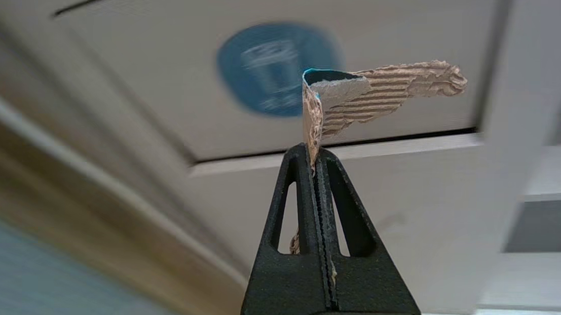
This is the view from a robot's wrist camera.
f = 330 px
What's the camera depth reading for the surface at <167, 22>? Use centimeters. Tell me briefly.
22.8cm, roughly.
distance from camera to the surface at <501, 52>? Use centimeters. Tell me briefly.
Roughly 22.1cm from the viewpoint.
How far into the scene is the surface at <18, 269>, counting from the camera? Use centimeters. Tell me briefly.
It's about 33.5cm away.
Between the surface at <388, 13> and the surface at <535, 97>, which is at greater depth? Tell me briefly.
I think the surface at <535, 97>.
Taking 52cm as the threshold, is the surface at <378, 56> beyond it from the camera? Reply YES or NO.
NO
